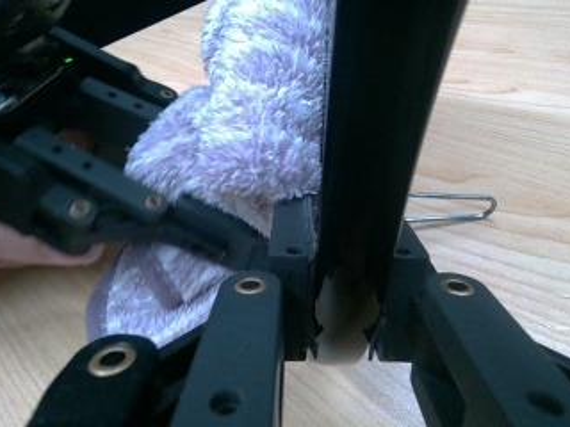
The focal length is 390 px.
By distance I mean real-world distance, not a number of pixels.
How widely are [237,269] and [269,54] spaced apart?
77mm

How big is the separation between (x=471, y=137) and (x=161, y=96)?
0.172 metres

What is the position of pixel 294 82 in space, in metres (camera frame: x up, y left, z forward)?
(0.043, -0.003, 0.127)

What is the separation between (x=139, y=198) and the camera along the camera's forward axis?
124 millimetres

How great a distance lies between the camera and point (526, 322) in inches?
5.46

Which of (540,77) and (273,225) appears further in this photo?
(540,77)

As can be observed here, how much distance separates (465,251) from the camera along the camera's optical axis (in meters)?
0.166

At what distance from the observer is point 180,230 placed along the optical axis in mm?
135

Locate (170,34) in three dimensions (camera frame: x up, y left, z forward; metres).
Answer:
(0.217, 0.139, 0.473)

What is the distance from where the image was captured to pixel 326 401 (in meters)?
0.133

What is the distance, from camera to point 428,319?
70 mm

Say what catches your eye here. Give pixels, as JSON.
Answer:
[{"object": "thin wire clip", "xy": [455, 207]}]

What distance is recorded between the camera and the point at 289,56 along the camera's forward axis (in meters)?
0.128

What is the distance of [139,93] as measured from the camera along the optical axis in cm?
16.3

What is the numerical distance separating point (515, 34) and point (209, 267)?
0.322 meters

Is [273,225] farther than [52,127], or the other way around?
[52,127]

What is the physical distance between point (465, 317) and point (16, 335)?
0.645ft

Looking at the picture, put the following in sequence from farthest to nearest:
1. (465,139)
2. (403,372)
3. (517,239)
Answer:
(465,139) → (517,239) → (403,372)
